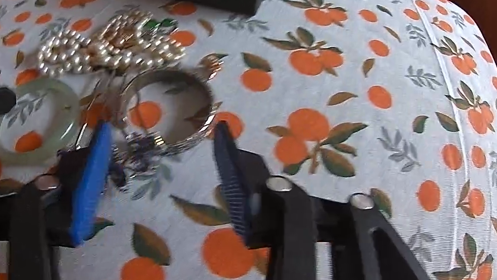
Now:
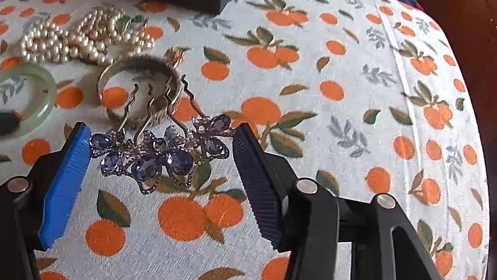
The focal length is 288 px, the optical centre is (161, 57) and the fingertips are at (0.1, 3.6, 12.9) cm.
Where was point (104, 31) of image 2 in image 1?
[130, 38]
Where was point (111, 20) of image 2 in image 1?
[137, 25]
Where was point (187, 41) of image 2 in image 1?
[223, 47]
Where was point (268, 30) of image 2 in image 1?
[308, 31]
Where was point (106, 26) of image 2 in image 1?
[132, 32]
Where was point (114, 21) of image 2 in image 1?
[141, 26]
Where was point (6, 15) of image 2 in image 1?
[22, 22]
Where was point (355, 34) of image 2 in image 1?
[396, 32]
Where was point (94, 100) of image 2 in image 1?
[123, 118]
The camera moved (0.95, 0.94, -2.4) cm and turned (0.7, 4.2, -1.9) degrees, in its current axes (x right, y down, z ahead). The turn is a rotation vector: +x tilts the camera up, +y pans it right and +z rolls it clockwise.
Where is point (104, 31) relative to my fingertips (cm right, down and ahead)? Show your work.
In image 1: (130, 38)
Lens distortion: small
With the camera's turn undone = (130, 38) rotated by (-0.7, -4.2, 1.9) degrees = (109, 40)
Parallax in y = 40 - 31 = 9 px, too small to triangulate
Depth: about 24.8 cm
Right of the camera = (x - centre x) * depth / focal length = (104 - 161) * 24.8 / 288 = -4.9 cm
Down from the camera = (y - centre y) * depth / focal length = (31 - 57) * 24.8 / 288 = -2.2 cm
From the fingertips = (right, down, depth) - fingertips = (-4.9, -2.2, 24.8) - (0.1, 3.6, 12.9) = (-5.0, -5.8, 11.9) cm
Is that point where the fingertips would close? no
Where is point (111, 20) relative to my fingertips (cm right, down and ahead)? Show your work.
In image 1: (137, 25)
Lens distortion: small
With the camera's turn undone = (137, 25) rotated by (-0.7, -4.2, 1.9) degrees = (117, 27)
Parallax in y = 27 - 20 = 7 px, too small to triangulate
Depth: about 24.9 cm
Right of the camera = (x - centre x) * depth / focal length = (111 - 161) * 24.9 / 288 = -4.3 cm
Down from the camera = (y - centre y) * depth / focal length = (20 - 57) * 24.9 / 288 = -3.2 cm
From the fingertips = (right, down, depth) - fingertips = (-4.3, -3.2, 24.9) - (0.1, 3.6, 12.9) = (-4.4, -6.8, 12.0) cm
Is that point where the fingertips would close? no
